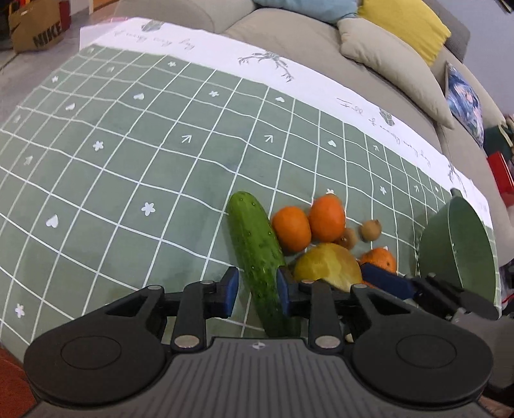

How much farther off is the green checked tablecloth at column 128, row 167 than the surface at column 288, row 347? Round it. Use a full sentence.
Along the optical axis, the green checked tablecloth at column 128, row 167 lies beyond the surface at column 288, row 347 by 17 centimetres.
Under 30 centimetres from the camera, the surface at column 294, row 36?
no
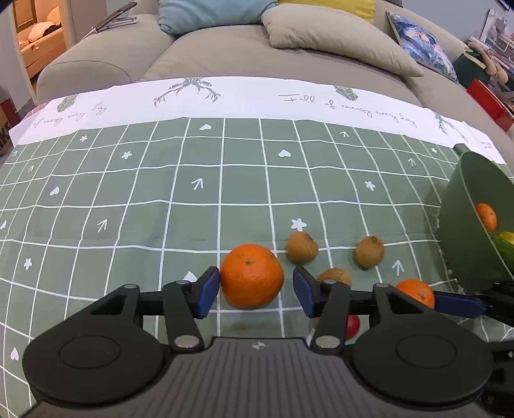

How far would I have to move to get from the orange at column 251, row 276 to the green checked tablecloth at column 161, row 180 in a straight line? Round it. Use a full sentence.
The Euclidean distance from the orange at column 251, row 276 to the green checked tablecloth at column 161, row 180 measures 15 centimetres.
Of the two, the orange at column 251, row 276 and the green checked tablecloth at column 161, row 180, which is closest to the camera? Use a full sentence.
When the orange at column 251, row 276 and the green checked tablecloth at column 161, row 180 are compared by distance to the camera, the closer is the orange.
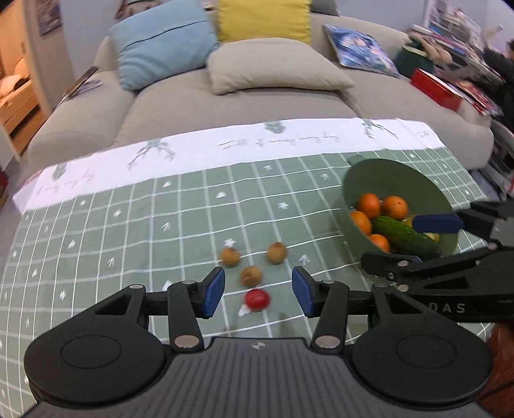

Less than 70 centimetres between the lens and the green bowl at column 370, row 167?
yes
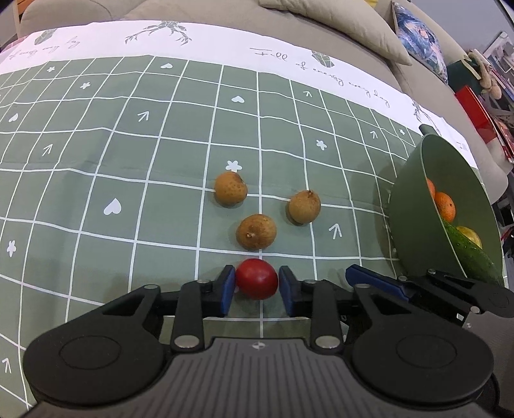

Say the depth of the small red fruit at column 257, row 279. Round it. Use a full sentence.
The small red fruit at column 257, row 279 lies at roughly 14 centimetres from the camera.
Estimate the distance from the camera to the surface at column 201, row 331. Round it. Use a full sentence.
The z-distance from the camera to the surface at column 201, row 331 is 7 centimetres.
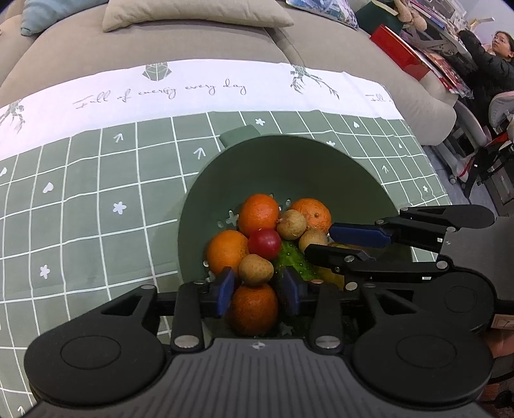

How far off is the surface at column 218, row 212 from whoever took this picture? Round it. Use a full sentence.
The depth of the surface at column 218, row 212 is 21 centimetres.
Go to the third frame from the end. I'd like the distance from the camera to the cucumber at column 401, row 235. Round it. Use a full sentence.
The photo places the cucumber at column 401, row 235 at a depth of 27 centimetres.
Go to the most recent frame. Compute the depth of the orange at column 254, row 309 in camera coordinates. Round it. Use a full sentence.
The range from the camera to the orange at column 254, row 309 is 17 centimetres.
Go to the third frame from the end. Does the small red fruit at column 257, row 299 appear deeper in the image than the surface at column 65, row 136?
no
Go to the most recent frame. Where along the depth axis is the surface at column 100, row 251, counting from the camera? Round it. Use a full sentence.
The depth at the surface at column 100, row 251 is 19 centimetres.
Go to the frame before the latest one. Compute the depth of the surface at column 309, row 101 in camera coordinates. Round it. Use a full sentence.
The range from the camera to the surface at column 309, row 101 is 29 centimetres.
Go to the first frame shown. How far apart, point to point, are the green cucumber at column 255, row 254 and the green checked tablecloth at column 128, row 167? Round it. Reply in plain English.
Straight-line distance, the green cucumber at column 255, row 254 to the green checked tablecloth at column 128, row 167: 16 centimetres.
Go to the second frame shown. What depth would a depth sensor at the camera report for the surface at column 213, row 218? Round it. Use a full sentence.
Measured from the camera, the surface at column 213, row 218 is 21 centimetres away.
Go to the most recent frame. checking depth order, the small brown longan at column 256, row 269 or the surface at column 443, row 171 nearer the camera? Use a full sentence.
Looking at the small brown longan at column 256, row 269 and the surface at column 443, row 171, what sits nearer the lens is the small brown longan at column 256, row 269.
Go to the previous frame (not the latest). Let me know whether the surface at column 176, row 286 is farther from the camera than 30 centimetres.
no
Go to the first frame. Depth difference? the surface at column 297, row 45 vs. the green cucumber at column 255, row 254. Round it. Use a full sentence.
The distance from the camera to the surface at column 297, row 45 minus the distance to the green cucumber at column 255, row 254 comes out to 29 centimetres.
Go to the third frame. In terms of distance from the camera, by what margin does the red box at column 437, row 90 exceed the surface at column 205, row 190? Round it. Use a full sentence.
Seen from the camera, the red box at column 437, row 90 lies further off than the surface at column 205, row 190 by about 34 centimetres.
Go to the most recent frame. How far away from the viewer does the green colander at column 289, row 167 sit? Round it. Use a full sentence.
From the lens, the green colander at column 289, row 167 is about 23 centimetres away.
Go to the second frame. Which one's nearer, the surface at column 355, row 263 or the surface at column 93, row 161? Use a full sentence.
In the depth comparison of the surface at column 355, row 263 and the surface at column 93, row 161, the closer one is the surface at column 355, row 263.
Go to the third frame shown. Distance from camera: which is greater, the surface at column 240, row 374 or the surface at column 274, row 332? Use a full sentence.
Of the surface at column 240, row 374 and the surface at column 274, row 332, the camera is farther from the surface at column 274, row 332.
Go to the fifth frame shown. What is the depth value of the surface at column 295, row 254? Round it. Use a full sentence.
The estimated depth of the surface at column 295, row 254 from the camera is 19 centimetres.
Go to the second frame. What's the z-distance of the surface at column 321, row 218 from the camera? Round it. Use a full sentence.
The camera is separated from the surface at column 321, row 218 by 22 centimetres.
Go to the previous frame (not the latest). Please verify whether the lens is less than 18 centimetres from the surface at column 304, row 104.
no
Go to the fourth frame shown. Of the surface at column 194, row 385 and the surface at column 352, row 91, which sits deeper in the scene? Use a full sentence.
Measured from the camera, the farther of the surface at column 194, row 385 and the surface at column 352, row 91 is the surface at column 352, row 91.
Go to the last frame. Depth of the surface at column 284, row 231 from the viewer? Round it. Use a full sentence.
Judging by eye, the surface at column 284, row 231 is 20 centimetres from the camera.
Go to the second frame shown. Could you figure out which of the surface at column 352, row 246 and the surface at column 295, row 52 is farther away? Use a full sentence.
Of the surface at column 352, row 246 and the surface at column 295, row 52, the one farther from the camera is the surface at column 295, row 52.
